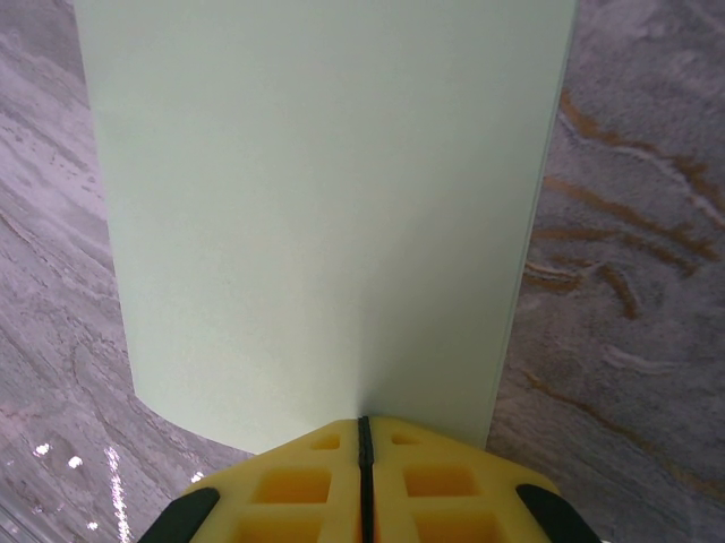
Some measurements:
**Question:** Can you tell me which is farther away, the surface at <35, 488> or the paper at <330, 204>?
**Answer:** The surface at <35, 488> is more distant.

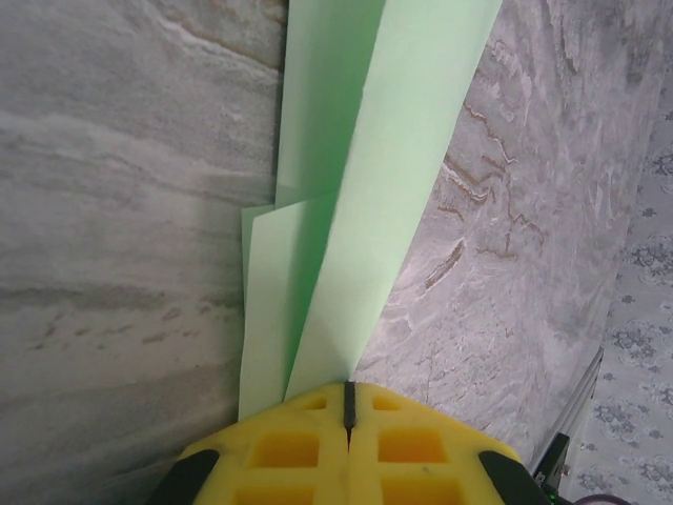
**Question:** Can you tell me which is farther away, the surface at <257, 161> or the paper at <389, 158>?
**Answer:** The paper at <389, 158> is more distant.

